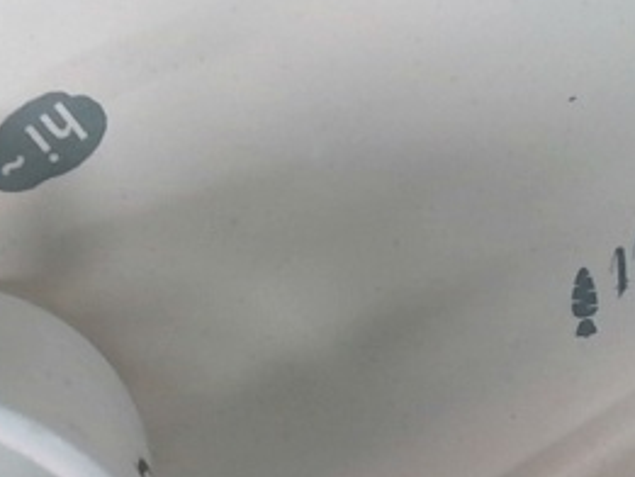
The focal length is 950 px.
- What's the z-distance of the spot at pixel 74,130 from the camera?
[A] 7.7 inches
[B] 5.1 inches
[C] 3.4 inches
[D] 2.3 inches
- [A] 7.7 inches
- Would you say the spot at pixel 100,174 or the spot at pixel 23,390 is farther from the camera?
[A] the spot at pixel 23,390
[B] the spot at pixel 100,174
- [B] the spot at pixel 100,174
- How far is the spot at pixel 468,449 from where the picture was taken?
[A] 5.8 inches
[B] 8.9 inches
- [B] 8.9 inches
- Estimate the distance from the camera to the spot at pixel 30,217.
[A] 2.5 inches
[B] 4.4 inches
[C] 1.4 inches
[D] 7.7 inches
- [D] 7.7 inches
